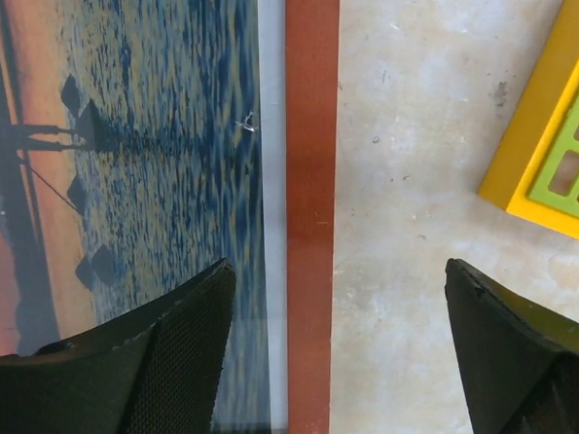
Input: What depth would a depth sensor at the camera report for the spot at pixel x=137, y=89 in m? Number only.
Output: 0.180
Input: Guess how far the spot at pixel x=492, y=425 is from the lens. (in m) Number only.
Output: 0.098
Input: how far between the spot at pixel x=552, y=139 and the spot at pixel x=137, y=89
(in m) Number only.
Output: 0.168
Input: What's the as-the-crow-flies distance from the spot at pixel x=492, y=425 to the spot at pixel x=301, y=72 in m? Number only.
Output: 0.140
Input: The spot at pixel x=242, y=147 — depth in m? Number only.
Output: 0.184
Input: The spot at pixel x=301, y=72 — depth in m? Number only.
Output: 0.171
Input: How far would I have to move to get from the spot at pixel x=298, y=219 to the spot at pixel x=242, y=147 in a straight line in m? Number only.
Output: 0.039
Input: am i right that the spot at pixel x=298, y=219 is further from camera than the spot at pixel x=552, y=139
Output: yes
